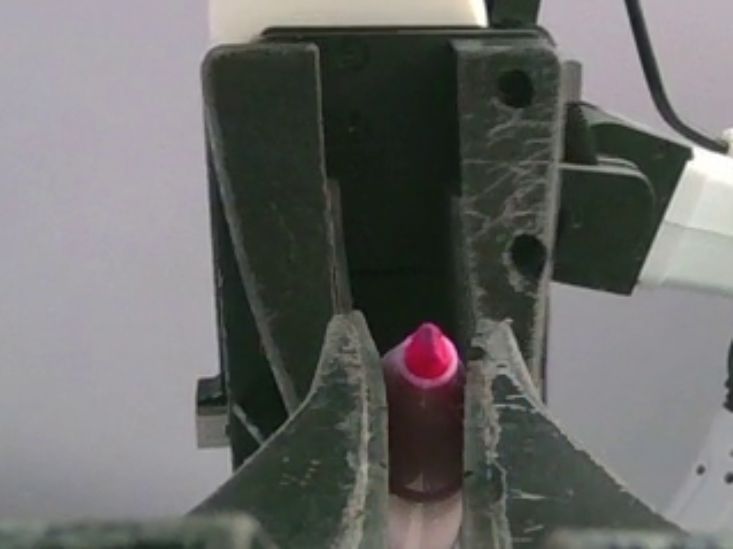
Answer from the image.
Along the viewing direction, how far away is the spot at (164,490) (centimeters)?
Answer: It's 83.9 centimeters away.
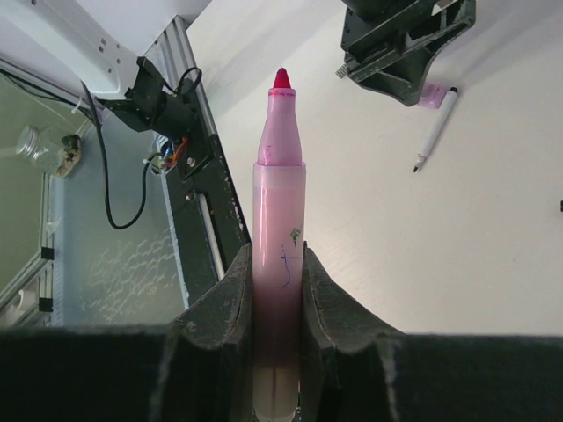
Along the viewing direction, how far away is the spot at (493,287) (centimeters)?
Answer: It's 29.6 centimeters away.
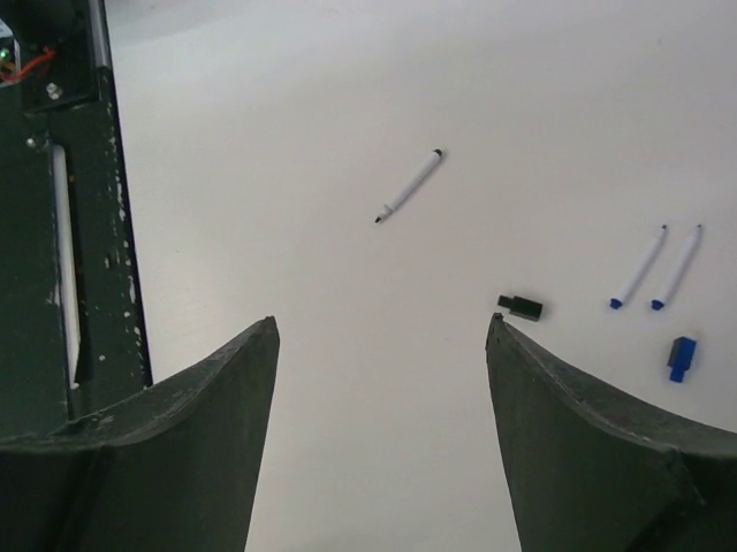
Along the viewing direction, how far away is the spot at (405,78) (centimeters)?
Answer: It's 47.4 centimeters away.
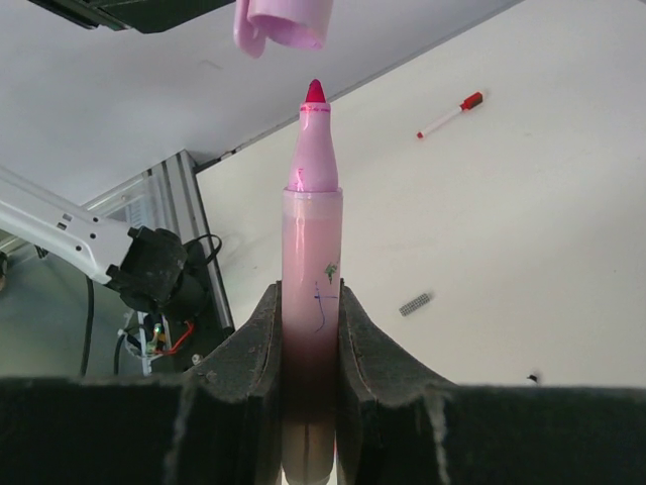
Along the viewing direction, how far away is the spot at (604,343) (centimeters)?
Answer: It's 41.7 centimeters away.
